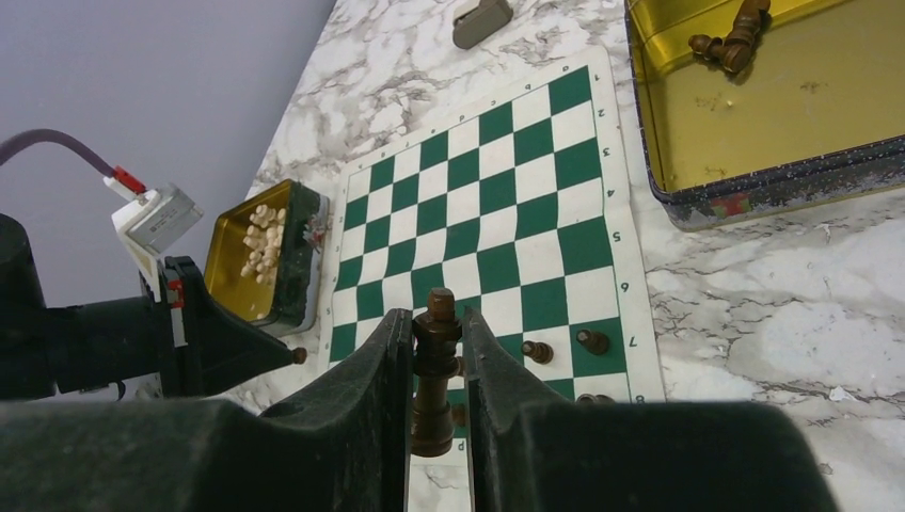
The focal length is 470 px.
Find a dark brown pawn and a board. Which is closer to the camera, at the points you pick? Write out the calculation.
Dark brown pawn: pixel (592, 340), depth: about 30.1 cm
Board: pixel (481, 212), depth: about 41.2 cm
Depths: 30.1 < 41.2
Closer: dark brown pawn
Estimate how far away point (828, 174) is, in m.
0.234
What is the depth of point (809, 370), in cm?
24.2
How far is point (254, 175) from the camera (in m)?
0.769
